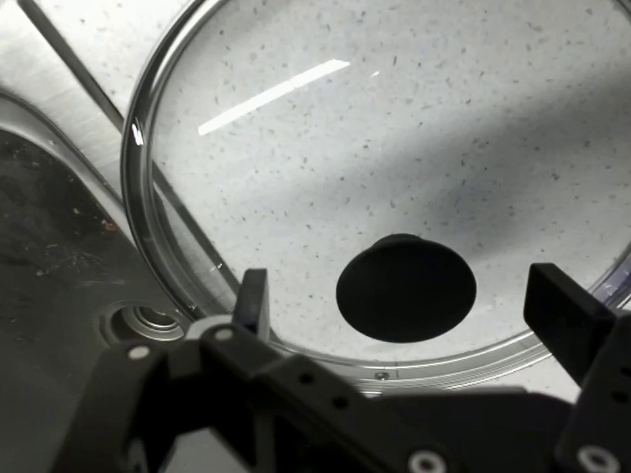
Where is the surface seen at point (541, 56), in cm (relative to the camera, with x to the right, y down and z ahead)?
(9.6, -7.7, 20.6)

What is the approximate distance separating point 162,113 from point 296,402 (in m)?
0.19

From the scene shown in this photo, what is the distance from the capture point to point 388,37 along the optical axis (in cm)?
20.5

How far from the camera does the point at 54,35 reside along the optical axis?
21.3cm

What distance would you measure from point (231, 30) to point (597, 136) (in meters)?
0.17

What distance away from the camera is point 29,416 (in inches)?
22.98

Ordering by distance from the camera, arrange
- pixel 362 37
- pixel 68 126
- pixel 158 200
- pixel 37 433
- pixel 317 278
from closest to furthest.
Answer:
pixel 362 37 → pixel 68 126 → pixel 158 200 → pixel 317 278 → pixel 37 433

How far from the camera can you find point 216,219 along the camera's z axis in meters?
0.27

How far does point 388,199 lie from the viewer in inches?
10.03

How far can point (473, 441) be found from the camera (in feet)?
0.27

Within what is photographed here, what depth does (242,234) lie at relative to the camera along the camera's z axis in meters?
0.28

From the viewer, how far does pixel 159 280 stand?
0.904ft

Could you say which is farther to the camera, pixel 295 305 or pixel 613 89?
pixel 295 305

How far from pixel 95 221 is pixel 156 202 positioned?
21.5cm

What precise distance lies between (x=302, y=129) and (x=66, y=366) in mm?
496

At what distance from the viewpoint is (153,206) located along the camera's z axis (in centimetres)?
26.1

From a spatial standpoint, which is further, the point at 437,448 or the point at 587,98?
the point at 587,98

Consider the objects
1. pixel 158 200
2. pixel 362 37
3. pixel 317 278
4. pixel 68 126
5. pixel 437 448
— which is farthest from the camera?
pixel 317 278

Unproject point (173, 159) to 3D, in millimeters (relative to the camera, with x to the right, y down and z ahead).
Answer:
(-74, -40, 248)

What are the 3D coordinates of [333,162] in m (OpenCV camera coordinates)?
(0.009, -0.038, 0.243)

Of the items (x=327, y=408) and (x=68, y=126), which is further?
(x=68, y=126)

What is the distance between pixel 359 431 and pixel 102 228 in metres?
0.43

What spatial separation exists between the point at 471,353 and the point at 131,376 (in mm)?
273
